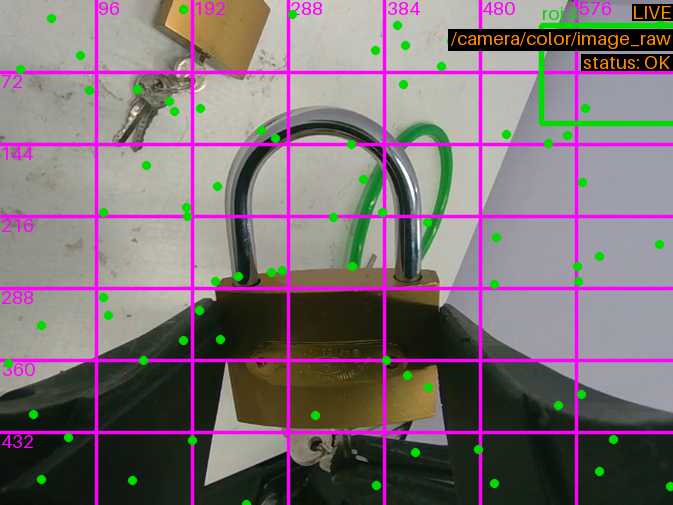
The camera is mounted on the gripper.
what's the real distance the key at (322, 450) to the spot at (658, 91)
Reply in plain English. approx 757 mm
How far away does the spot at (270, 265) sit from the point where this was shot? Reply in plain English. Its depth is about 373 mm.
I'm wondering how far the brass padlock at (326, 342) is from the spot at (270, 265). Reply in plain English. My estimate is 238 mm.
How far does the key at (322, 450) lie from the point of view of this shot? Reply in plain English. About 185 mm from the camera.
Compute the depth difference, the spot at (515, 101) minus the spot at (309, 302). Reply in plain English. 531 mm farther.
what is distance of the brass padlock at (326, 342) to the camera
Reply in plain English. It's roughly 141 mm from the lens.
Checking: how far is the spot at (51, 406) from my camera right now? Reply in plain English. Approximately 63 mm.
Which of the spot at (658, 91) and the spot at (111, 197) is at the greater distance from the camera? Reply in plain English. I think the spot at (658, 91).
